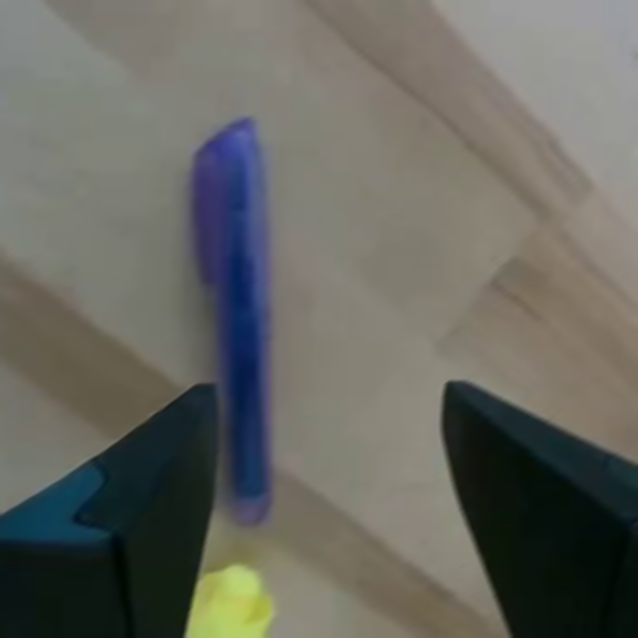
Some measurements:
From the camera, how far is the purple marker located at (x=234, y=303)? 13.0 centimetres
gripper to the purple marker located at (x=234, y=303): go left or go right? left
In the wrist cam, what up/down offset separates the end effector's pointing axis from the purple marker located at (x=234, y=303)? 1.2 centimetres up
